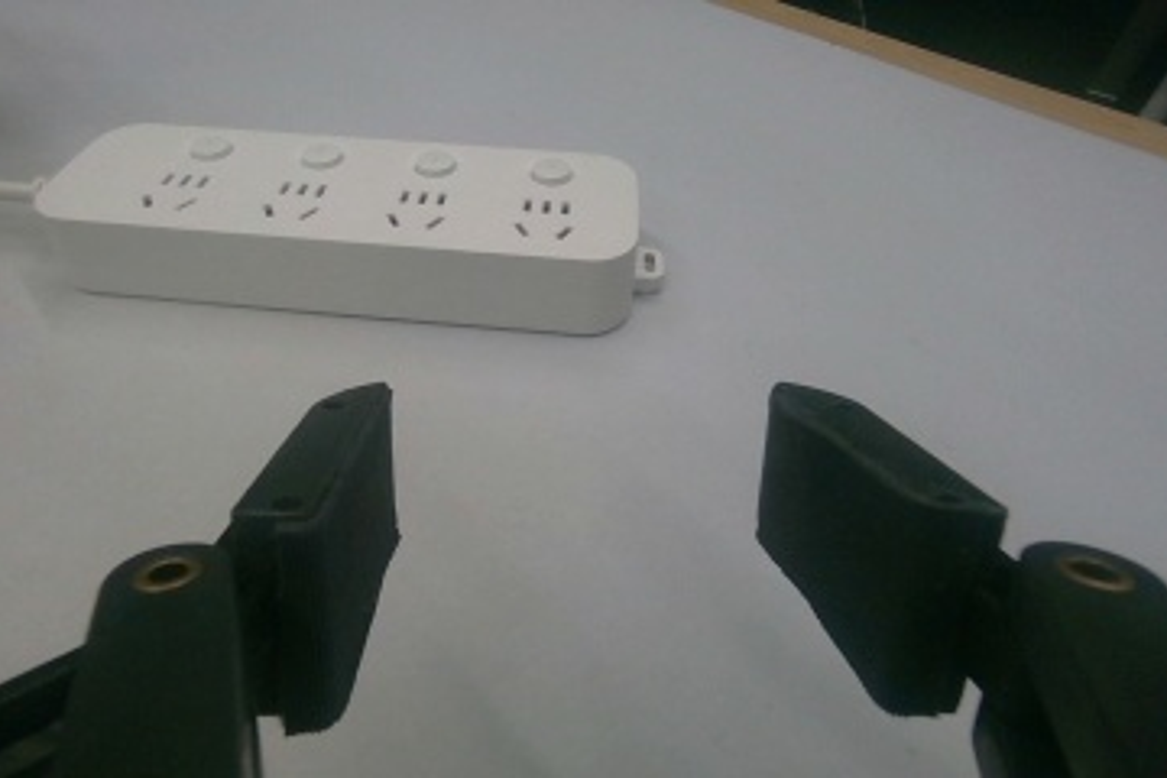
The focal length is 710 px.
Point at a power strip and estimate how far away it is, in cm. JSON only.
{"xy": [345, 228], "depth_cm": 22.6}
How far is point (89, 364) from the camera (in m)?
0.225
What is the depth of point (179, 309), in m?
0.244
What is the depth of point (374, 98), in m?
0.361
